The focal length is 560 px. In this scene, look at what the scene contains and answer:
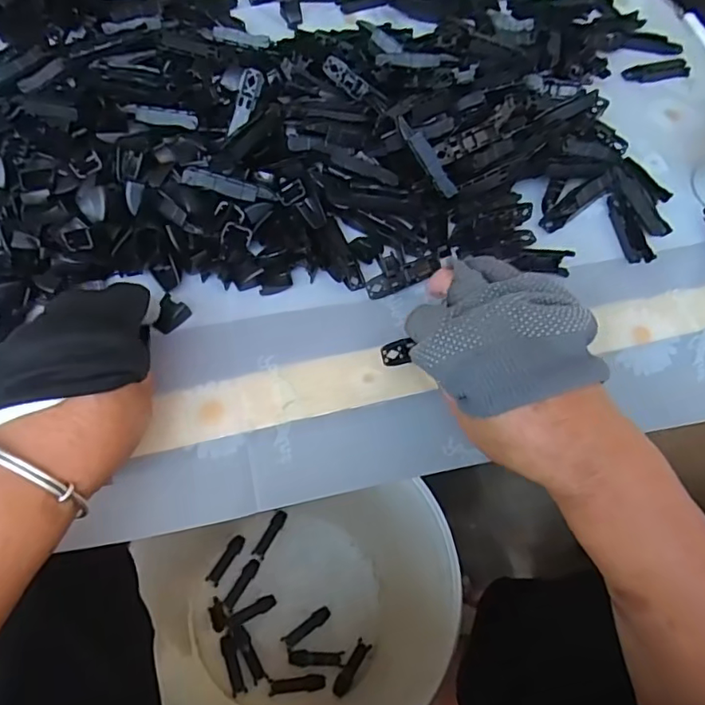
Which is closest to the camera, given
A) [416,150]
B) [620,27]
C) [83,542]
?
[83,542]

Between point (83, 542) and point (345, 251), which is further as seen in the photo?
point (345, 251)

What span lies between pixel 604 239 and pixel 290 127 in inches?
9.74

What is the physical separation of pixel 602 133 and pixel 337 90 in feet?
0.713

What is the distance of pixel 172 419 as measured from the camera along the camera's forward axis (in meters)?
0.336

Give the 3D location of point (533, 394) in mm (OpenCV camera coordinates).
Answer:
(92, 21, 286)

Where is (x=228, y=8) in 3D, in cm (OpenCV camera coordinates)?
(-11.2, -31.0, 50.7)

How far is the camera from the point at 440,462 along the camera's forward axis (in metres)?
0.361

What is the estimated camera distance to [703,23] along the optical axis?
2.359ft

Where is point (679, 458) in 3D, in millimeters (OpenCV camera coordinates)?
(424, 138, 729)

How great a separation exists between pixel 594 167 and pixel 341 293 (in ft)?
0.742

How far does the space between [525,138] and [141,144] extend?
11.13 inches

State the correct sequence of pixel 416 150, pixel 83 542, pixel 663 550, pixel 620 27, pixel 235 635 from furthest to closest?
pixel 235 635
pixel 620 27
pixel 416 150
pixel 83 542
pixel 663 550

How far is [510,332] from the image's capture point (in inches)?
11.63

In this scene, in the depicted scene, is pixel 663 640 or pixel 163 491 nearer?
pixel 663 640

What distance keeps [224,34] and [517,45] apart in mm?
246

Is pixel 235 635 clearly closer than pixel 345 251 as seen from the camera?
No

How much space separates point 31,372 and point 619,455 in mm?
289

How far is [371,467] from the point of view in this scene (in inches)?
14.08

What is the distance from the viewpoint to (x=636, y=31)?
1.792ft

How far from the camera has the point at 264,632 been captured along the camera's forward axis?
0.718 m

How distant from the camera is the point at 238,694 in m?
0.683

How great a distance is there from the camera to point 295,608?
73.8cm
